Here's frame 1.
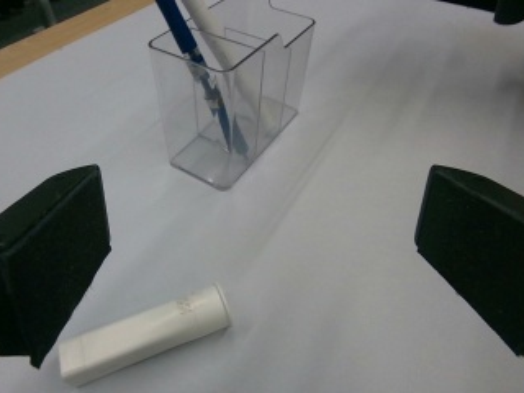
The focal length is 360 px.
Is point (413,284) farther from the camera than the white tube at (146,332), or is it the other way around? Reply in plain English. When point (413,284) and the white tube at (146,332) are compared by camera distance, the farther is point (413,284).
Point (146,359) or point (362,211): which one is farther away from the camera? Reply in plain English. Between point (146,359) and point (362,211), the greater distance from the camera belongs to point (362,211).
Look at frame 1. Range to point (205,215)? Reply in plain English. The distance between the lens and point (205,215) is 25.8 cm.
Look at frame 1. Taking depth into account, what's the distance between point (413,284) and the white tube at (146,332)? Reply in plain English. In the real scene, point (413,284) and the white tube at (146,332) are separated by 16.5 cm, point to point.
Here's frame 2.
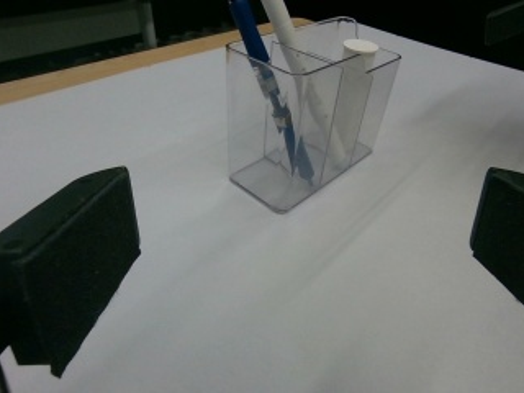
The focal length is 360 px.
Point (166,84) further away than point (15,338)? yep
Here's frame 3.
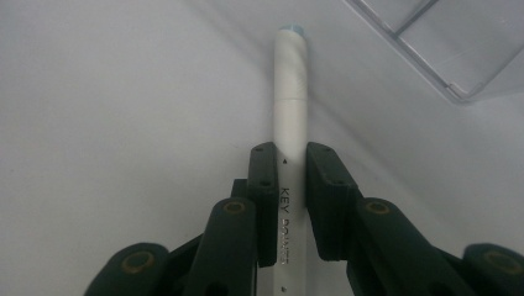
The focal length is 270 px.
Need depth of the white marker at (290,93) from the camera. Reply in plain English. The range from the camera to the white marker at (290,93) is 10.1 cm.
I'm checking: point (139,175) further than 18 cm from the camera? nope
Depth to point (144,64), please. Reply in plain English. The estimated depth of point (144,64) from the camera is 11.3 cm.
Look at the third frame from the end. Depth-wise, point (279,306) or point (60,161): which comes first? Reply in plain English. Between point (279,306) and point (60,161), the lens is nearest to point (279,306).
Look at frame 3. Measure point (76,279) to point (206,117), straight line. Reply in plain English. The distance separating point (76,279) and point (206,117) is roughly 8.7 cm.
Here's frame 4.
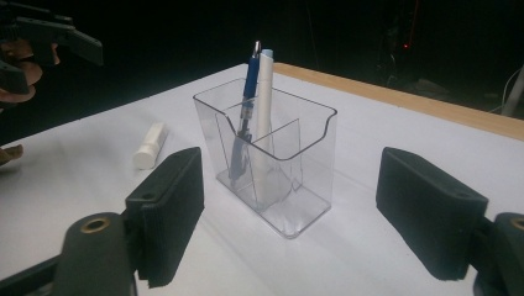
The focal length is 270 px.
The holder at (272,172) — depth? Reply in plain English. The range from the camera to the holder at (272,172) is 19.7 cm.
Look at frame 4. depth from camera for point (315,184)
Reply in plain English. From the lens, point (315,184) is about 21.9 cm away.
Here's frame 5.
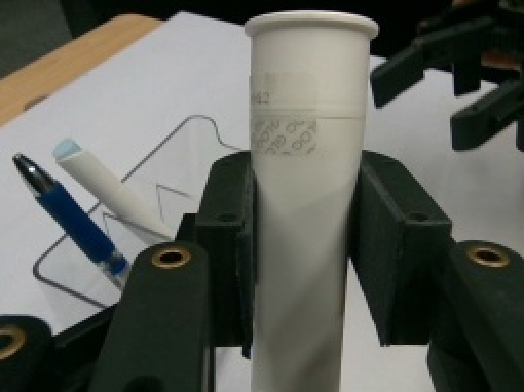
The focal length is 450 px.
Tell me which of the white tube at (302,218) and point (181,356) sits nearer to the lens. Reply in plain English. Between the white tube at (302,218) and point (181,356), the one more in the foreground is point (181,356).
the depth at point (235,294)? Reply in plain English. In this image, the depth of point (235,294) is roughly 8.4 cm.
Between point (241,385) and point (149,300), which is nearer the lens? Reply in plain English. Of point (149,300) and point (241,385), nearest the camera position is point (149,300).
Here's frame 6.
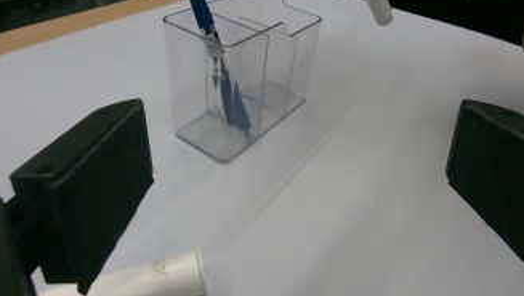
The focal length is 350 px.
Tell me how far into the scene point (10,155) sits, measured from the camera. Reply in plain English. Seen from the camera, point (10,155) lies at a depth of 26.8 cm.
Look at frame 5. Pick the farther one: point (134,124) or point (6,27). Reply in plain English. Given point (134,124) and point (6,27), the farther one from the lens is point (6,27).
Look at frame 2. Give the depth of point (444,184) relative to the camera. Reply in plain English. Measured from the camera, point (444,184) is 28.7 cm away.
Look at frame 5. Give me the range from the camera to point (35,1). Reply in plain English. Point (35,1) sits 223.3 cm from the camera.
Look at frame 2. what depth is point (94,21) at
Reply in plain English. The distance from the camera to point (94,21) is 157.2 cm.
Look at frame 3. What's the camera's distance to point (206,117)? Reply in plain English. In camera coordinates, point (206,117) has a depth of 11.2 cm.
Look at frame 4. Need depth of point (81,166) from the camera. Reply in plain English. Measured from the camera, point (81,166) is 36.1 cm away.
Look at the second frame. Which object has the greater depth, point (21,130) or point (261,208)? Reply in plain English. As for point (21,130) and point (261,208), the farther away is point (21,130).
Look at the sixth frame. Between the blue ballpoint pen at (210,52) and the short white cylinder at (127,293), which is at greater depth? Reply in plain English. Between the blue ballpoint pen at (210,52) and the short white cylinder at (127,293), the object deeper in the scene is the blue ballpoint pen.
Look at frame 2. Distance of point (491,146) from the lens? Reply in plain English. The distance from the camera to point (491,146) comes out to 33.5 cm.
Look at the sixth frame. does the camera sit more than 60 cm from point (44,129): nope
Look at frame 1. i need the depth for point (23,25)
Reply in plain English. From the look of it, point (23,25) is 174.8 cm from the camera.
